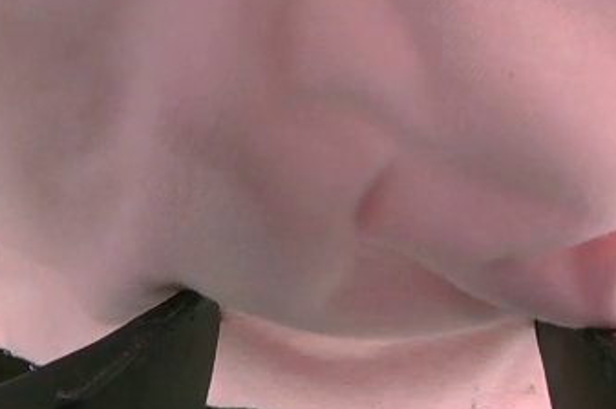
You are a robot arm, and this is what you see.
The pink cloth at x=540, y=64 sideways from the fingers: how far? No need to be exact.
Right: 1 in
